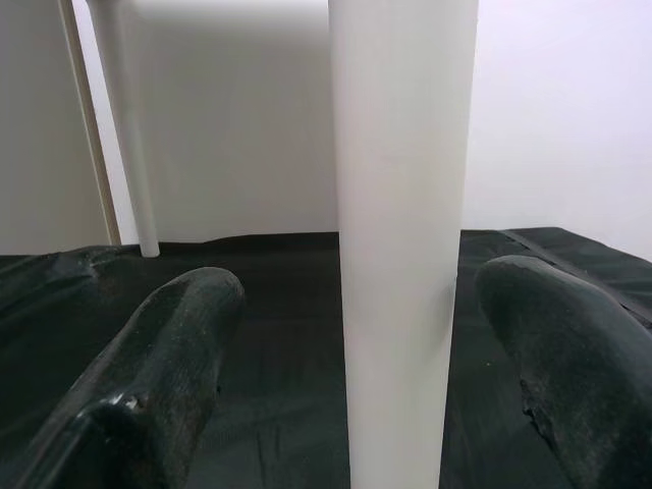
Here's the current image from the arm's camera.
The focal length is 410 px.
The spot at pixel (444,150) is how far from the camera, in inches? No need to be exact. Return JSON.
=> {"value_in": 4}
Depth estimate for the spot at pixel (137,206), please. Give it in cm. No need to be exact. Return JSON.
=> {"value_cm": 62}
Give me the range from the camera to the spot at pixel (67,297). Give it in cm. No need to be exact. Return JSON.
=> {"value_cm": 43}
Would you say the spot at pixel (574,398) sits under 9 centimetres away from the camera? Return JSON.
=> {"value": true}
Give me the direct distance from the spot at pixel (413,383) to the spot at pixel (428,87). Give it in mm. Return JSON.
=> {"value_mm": 76}
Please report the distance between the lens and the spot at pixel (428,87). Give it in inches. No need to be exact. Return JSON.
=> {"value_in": 4}
